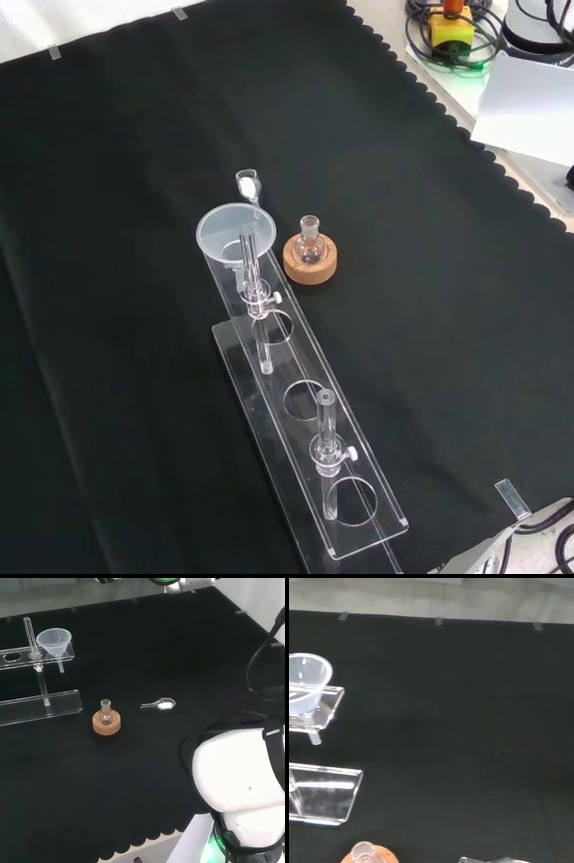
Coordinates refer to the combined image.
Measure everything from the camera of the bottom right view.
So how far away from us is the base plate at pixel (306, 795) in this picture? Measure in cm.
The camera is 56.4 cm from the base plate at pixel (306, 795).
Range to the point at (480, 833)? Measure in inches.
Maybe 20.6 in.
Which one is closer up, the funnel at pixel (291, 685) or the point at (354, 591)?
The funnel at pixel (291, 685), it seems.
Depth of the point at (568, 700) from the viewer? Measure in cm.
Maybe 75.1 cm.
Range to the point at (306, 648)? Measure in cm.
Roughly 86.9 cm from the viewpoint.
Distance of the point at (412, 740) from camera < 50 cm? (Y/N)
N
